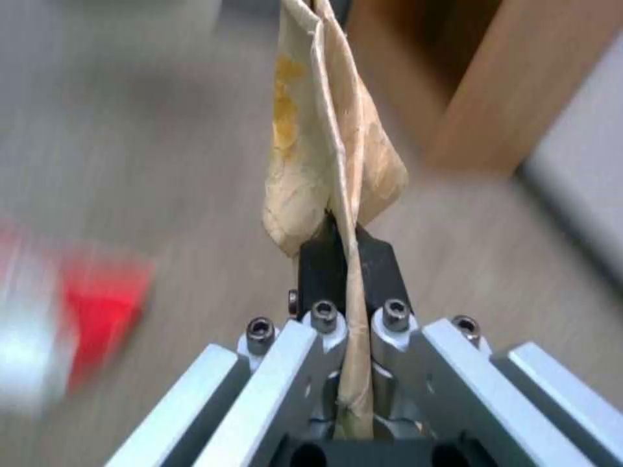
Can you tell how far the spot at 59,229 is from the camera?
Answer: 308 mm
Give me the range from the camera to the spot at 511,27.
Answer: 507 mm
Not the pixel distance, the real one: how far is the spot at 511,27 from the spot at 87,351?
Answer: 652 mm
How far does the camera sit from the spot at 87,351?
Answer: 257 mm
Let me know the depth of the spot at 497,61.
Answer: 540 mm
